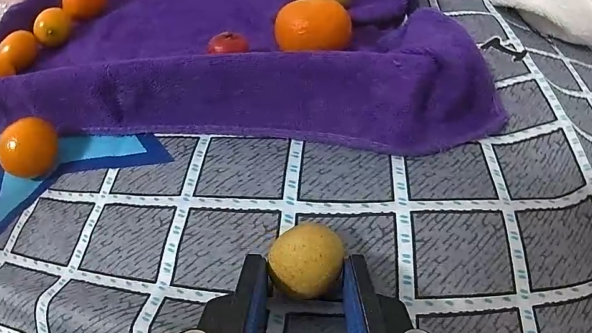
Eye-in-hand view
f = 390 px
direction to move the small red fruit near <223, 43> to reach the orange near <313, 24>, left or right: right
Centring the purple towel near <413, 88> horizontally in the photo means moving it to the left.
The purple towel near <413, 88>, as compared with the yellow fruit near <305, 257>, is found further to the right in the image.
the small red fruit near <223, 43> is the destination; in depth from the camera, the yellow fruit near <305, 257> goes farther
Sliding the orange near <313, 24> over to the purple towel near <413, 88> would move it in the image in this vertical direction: down.
